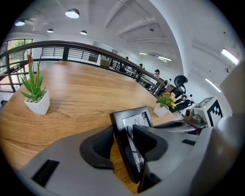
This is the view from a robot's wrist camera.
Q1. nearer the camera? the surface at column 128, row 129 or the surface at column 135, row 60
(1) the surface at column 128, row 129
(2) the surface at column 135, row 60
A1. (1)

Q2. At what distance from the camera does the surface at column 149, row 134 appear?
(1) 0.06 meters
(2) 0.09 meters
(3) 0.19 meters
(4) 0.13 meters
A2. (1)

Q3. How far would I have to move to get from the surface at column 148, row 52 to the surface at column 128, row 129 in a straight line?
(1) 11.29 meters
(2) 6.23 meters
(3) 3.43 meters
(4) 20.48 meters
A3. (2)

